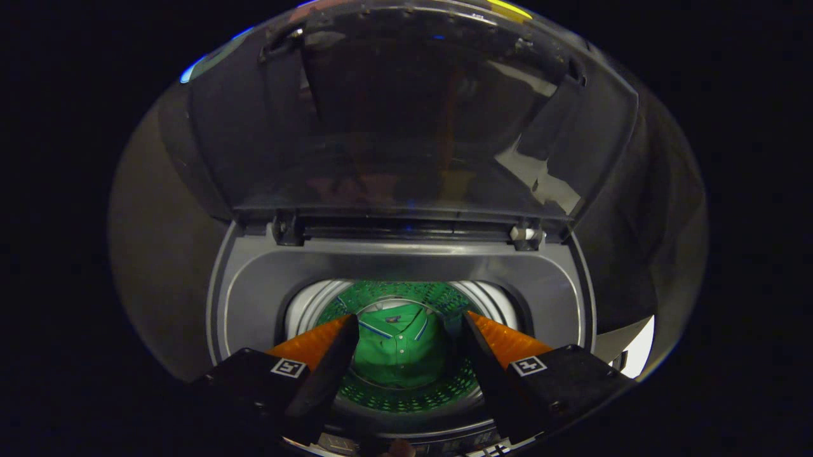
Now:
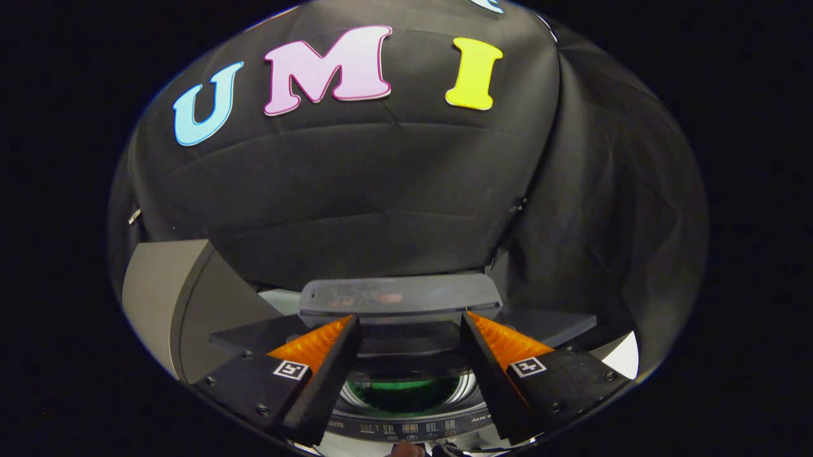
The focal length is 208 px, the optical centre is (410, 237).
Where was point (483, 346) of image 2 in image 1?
on the gripper
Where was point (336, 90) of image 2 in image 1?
out of view
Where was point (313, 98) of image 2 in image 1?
out of view
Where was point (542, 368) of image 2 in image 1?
on the gripper
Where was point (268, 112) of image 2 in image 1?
out of view
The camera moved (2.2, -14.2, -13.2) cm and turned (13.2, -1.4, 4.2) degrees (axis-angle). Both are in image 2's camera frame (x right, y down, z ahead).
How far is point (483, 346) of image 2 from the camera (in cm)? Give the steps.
In image 1: it moves with the camera, so can't triangulate
Depth ≈ 10.0 cm
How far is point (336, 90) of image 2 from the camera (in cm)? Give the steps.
In image 1: out of view, so can't triangulate
Depth ≈ 38.7 cm
